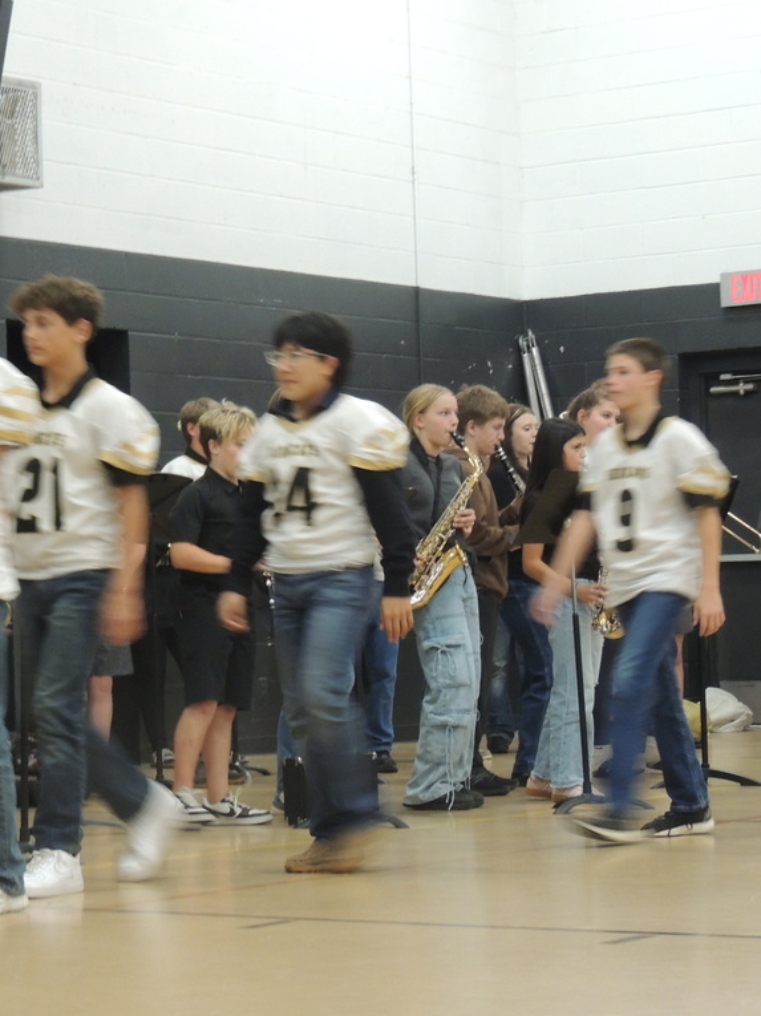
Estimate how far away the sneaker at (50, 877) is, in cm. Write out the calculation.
Edges: (23, 874), (82, 874)
Real size parallel to the image plane ~ 16.3 cm
Size in the image = 82 - 23 = 59 px
Focal length ~ 3330 px
Distance = focal length * real size / size in the image = 3330 * 16.3 / 59 = 920.0 cm
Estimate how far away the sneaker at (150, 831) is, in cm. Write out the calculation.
Edges: (167, 787), (124, 881)
Real size parallel to the image plane ~ 29.5 cm
Size in the image = sqrt((167 - 124)**2 + (881 - 787)**2) = 103 px
Distance = focal length * real size / size in the image = 3330 * 29.5 / 103 = 953.7 cm
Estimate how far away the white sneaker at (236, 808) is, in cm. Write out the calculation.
Edges: (202, 808), (270, 812)
Real size parallel to the image plane ~ 24.7 cm
Size in the image = sqrt((270 - 202)**2 + (812 - 808)**2) = 68 px
Distance = focal length * real size / size in the image = 3330 * 24.7 / 68 = 1209.6 cm
